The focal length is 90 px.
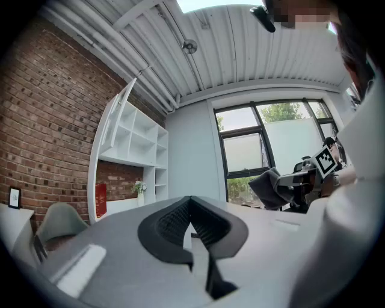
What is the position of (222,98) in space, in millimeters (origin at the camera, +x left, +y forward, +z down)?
(-653, 1720, -1169)

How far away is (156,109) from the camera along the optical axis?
5.970 ft

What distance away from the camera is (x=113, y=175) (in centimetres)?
83.2

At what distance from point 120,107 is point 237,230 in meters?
0.78

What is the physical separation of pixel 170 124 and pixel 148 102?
682 mm

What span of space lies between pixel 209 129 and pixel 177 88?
1131 mm

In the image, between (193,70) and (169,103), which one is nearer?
(193,70)

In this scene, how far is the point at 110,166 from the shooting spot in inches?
32.36

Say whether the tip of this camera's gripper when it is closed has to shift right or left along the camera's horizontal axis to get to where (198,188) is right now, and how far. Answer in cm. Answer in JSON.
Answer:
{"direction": "right", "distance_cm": 10.1}

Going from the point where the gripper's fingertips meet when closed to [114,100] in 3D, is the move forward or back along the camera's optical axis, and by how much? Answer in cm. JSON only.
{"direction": "forward", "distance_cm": 46.7}

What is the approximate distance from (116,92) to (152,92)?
0.62 m

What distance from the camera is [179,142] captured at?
1807 millimetres

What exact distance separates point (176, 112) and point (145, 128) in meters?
1.01

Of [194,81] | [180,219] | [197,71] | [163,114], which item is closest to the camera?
[180,219]

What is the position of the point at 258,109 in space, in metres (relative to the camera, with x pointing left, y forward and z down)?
(-1.524, 1.692, -0.989)

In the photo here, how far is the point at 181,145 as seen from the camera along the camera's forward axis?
1778 millimetres

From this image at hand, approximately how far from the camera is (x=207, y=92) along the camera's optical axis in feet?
5.65

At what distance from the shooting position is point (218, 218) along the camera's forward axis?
6.3cm

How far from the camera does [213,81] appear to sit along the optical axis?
1598 millimetres

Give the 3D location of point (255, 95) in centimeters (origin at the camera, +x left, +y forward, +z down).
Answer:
(-140.2, 156.8, -125.9)

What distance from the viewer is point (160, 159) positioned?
1.47 meters

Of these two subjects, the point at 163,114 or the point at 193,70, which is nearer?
the point at 193,70

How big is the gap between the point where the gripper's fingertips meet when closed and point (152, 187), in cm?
115.8

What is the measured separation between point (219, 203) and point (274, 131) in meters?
2.24

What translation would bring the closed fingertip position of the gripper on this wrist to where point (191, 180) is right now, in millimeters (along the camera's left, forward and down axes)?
(0, 1430, 432)

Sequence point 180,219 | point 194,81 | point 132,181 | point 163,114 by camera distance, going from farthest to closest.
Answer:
point 163,114, point 194,81, point 132,181, point 180,219
